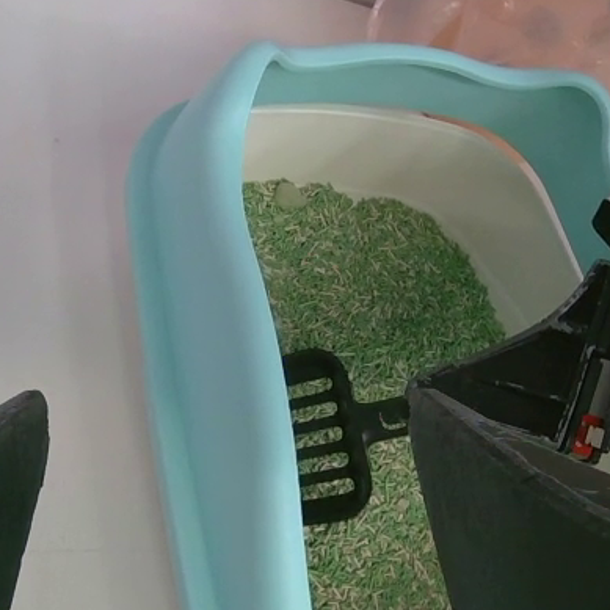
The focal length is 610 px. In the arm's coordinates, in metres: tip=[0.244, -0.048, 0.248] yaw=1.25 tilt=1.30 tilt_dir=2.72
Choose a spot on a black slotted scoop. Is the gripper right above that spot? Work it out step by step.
Black slotted scoop: at (334, 428)
Where the gripper would land: (99, 515)
Offset right in the picture ≈ 0.124 m
Offset up in the picture ≈ 0.045 m
Picture right, in the arm's axes = (cos(yaw), sin(yaw)) = (cos(1.25), sin(1.25)) = (0.315, 0.949)
Picture up, in the arm's axes = (-sin(yaw), cos(yaw)) = (-0.949, 0.315)
Move = offset right × picture right + offset up × picture up = 0.124 × (0.315, 0.949) + 0.045 × (-0.949, 0.315) = (-0.004, 0.132) m
New position = tip + move = (0.244, -0.048) + (-0.004, 0.132) = (0.240, 0.084) m
Distance to move = √((-0.004)² + 0.132²) = 0.132 m
Lined up (within 0.02 m)? 0.132 ≥ 0.02, so no
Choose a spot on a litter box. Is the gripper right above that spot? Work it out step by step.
Litter box: at (300, 115)
Where the gripper would land: (99, 515)
Offset right in the picture ≈ 0.099 m
Offset up in the picture ≈ 0.247 m
Picture right, in the arm's axes = (cos(yaw), sin(yaw)) = (cos(1.25), sin(1.25)) = (0.315, 0.949)
Picture up, in the arm's axes = (-sin(yaw), cos(yaw)) = (-0.949, 0.315)
Move = offset right × picture right + offset up × picture up = 0.099 × (0.315, 0.949) + 0.247 × (-0.949, 0.315) = (-0.203, 0.172) m
New position = tip + move = (0.244, -0.048) + (-0.203, 0.172) = (0.041, 0.124) m
Distance to move = √((-0.203)² + 0.172²) = 0.266 m
Lined up (within 0.02 m)? 0.266 ≥ 0.02, so no
